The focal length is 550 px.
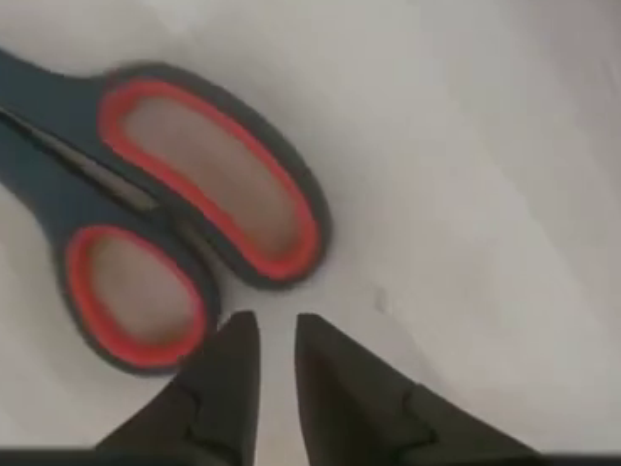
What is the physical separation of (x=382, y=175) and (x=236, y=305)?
0.173ft

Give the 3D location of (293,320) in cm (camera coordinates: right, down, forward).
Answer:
(-0.5, 2.5, 15.4)

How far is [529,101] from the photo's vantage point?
152mm

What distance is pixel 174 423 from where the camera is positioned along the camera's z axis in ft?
0.195

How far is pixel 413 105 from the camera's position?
5.79 inches

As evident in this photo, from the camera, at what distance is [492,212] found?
156 mm

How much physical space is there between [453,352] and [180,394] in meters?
0.113

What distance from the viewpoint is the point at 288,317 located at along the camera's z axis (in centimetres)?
15.4

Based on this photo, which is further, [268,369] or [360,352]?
[268,369]

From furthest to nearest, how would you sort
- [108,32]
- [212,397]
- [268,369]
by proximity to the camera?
[268,369], [108,32], [212,397]

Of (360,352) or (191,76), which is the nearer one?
(360,352)

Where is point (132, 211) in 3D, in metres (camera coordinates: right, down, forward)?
(-0.046, -0.006, 0.137)

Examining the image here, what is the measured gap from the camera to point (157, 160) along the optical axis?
13.7cm

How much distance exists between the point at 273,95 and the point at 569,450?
0.454ft

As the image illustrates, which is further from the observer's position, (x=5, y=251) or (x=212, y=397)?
(x=5, y=251)

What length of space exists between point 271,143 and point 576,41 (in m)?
0.081

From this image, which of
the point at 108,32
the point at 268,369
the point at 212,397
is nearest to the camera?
the point at 212,397

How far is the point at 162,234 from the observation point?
5.47 inches

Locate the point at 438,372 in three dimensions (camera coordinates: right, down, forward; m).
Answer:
(0.036, 0.041, 0.164)

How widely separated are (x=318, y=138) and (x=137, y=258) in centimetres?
5.8

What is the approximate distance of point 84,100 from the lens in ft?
0.425

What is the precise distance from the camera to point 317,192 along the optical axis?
0.477 ft

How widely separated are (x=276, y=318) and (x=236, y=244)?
0.085 ft
